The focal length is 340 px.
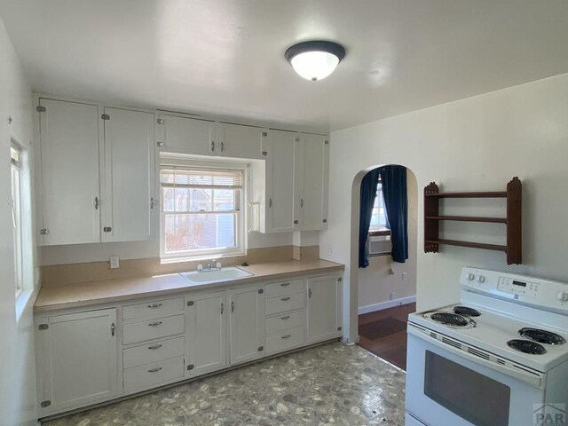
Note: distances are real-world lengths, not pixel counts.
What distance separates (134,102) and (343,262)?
8.54 ft

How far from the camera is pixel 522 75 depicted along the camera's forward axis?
2.09 m

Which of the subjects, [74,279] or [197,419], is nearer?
[197,419]

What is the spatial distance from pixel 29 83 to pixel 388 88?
246cm

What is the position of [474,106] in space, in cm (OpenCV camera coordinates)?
(142, -79, 250)

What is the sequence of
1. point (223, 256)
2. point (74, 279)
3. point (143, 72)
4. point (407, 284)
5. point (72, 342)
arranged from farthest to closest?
point (407, 284) → point (223, 256) → point (74, 279) → point (72, 342) → point (143, 72)

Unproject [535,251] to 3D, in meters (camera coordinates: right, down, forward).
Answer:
(1.64, 0.25, 2.18)

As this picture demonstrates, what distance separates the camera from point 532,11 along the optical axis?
1385mm

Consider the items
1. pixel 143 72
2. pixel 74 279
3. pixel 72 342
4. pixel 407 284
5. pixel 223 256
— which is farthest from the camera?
pixel 407 284

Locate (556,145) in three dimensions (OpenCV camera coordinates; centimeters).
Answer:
(170, -42, 208)

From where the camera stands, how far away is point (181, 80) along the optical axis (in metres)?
2.21

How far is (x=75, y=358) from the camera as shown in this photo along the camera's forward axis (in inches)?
97.0

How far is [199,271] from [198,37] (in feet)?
7.73

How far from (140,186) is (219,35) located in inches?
67.8

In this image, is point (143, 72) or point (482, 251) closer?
point (143, 72)

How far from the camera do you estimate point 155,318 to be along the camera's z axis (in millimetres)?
2744

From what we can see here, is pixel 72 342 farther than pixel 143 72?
Yes

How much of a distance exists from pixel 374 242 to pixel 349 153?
1.56 meters

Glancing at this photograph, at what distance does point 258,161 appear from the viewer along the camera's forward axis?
142 inches

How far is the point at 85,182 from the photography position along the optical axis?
268cm

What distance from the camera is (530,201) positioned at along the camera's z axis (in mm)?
2207

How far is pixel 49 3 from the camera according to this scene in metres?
1.34

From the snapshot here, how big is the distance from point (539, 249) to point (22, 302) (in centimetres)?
323
